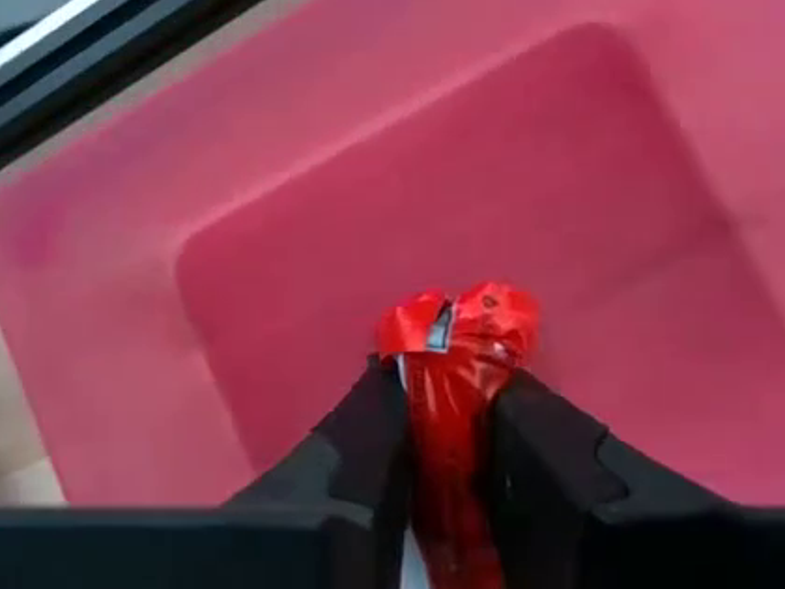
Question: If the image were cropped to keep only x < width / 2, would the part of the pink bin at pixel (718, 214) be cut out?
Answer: yes

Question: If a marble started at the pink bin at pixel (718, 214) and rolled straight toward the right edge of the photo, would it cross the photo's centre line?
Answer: no

